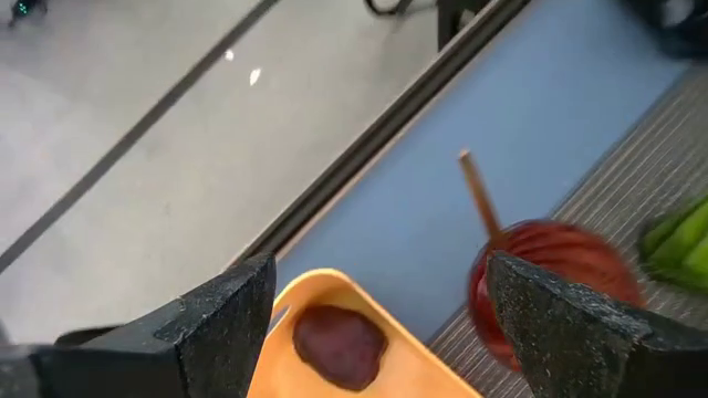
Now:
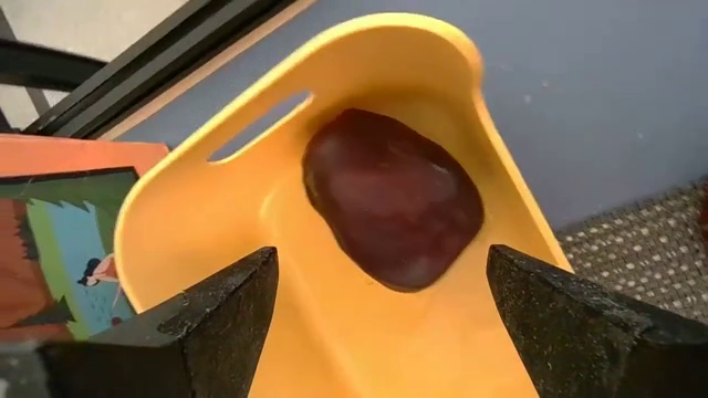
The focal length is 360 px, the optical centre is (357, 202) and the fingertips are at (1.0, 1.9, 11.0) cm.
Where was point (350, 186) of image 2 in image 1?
[317, 342]
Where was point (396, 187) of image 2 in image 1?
[337, 335]
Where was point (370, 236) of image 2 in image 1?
[331, 365]
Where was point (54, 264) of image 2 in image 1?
out of view
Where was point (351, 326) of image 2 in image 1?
out of view
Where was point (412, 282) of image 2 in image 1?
[360, 383]
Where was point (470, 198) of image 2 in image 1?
[370, 327]
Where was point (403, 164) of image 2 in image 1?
[337, 324]
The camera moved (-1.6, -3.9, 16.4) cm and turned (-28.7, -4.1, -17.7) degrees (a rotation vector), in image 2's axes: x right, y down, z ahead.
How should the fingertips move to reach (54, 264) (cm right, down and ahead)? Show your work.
Match in image 1: out of view, so can't triangulate
Estimated depth ≈ 13.4 cm
Right of the camera = (x - centre x) · depth / focal length = (54 - 357) · 13.4 / 360 = -11.3 cm
Down from the camera = (y - centre y) · depth / focal length = (264 - 202) · 13.4 / 360 = 2.3 cm
From the fingertips = (right, down, depth) - fingertips = (-11.3, 2.3, 13.4) - (1.0, 1.9, 11.0) = (-12.3, 0.4, 2.4) cm
Between the fingers? no
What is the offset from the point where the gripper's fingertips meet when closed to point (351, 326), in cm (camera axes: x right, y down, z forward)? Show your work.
Match in image 1: out of view, so can't triangulate
Estimated depth ≈ 19.6 cm
Right of the camera = (x - centre x) · depth / focal length = (351 - 357) · 19.6 / 360 = -0.3 cm
Down from the camera = (y - centre y) · depth / focal length = (326 - 202) · 19.6 / 360 = 6.8 cm
From the fingertips = (right, down, depth) - fingertips = (-0.3, 6.8, 19.6) - (1.0, 1.9, 11.0) = (-1.3, 4.9, 8.6) cm
Between the fingers? no
